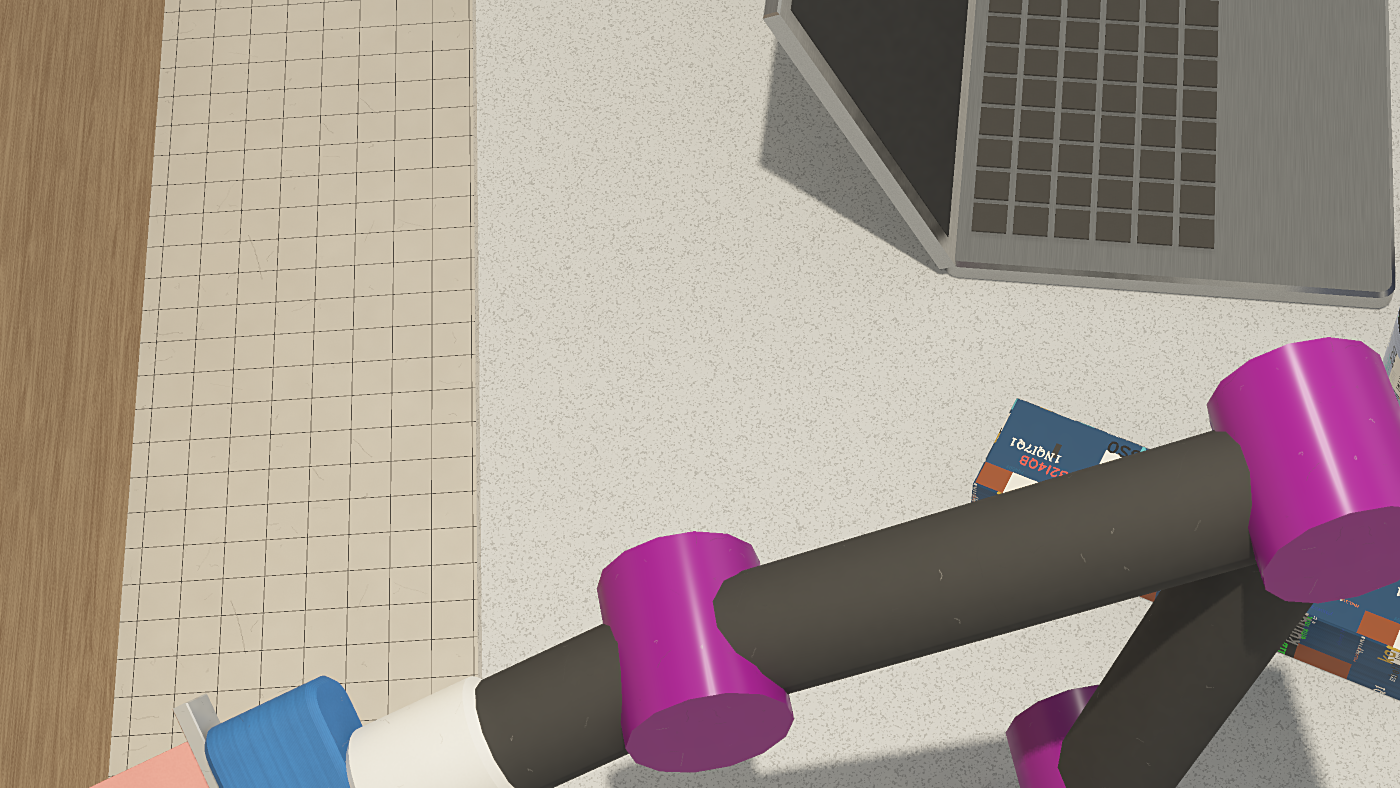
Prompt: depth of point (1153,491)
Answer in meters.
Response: 0.80

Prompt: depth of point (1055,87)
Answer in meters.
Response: 1.29

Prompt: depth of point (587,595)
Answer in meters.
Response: 1.16

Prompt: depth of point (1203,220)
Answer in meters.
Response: 1.24

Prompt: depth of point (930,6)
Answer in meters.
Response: 1.26

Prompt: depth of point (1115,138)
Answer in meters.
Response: 1.27

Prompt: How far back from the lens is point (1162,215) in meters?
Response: 1.25

